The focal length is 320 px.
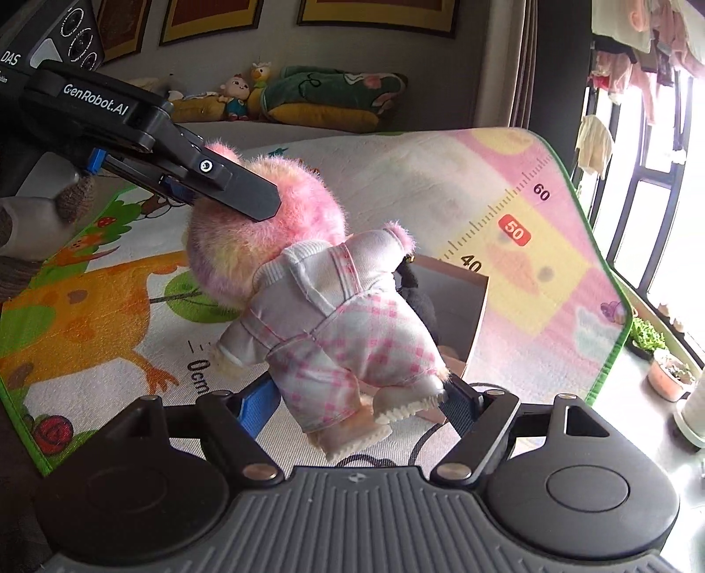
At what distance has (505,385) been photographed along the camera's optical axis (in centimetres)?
31.3

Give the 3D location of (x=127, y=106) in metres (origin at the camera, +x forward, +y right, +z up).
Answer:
(0.075, -0.076, 0.064)

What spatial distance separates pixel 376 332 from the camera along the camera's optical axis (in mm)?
114

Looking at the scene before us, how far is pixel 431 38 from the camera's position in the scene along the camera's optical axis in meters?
1.015

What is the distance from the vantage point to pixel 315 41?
111.3cm

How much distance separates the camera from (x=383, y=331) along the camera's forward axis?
114 mm

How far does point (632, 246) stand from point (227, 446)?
10.777ft

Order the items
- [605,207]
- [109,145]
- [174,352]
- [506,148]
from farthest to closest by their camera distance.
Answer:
[605,207] > [506,148] > [174,352] > [109,145]

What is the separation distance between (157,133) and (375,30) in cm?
144.6

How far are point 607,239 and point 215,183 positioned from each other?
3.497m

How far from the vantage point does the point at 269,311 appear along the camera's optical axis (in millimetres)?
112

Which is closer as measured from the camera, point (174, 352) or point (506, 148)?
point (174, 352)

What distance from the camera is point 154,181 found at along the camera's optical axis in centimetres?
17.0

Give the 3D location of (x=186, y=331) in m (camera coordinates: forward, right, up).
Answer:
(0.313, -0.180, -0.036)

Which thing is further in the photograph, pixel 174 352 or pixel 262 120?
pixel 262 120

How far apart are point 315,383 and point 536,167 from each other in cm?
56.6

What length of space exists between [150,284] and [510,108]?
32.90 inches

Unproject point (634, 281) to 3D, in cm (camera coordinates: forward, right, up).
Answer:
(203.1, 234.0, 13.1)

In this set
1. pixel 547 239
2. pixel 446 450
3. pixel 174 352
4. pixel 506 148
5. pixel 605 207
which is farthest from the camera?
pixel 605 207

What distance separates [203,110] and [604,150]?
179.3 centimetres

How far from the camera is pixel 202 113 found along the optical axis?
1.161 m

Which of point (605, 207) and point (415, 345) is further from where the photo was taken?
point (605, 207)

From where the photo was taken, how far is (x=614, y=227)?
93.90 inches
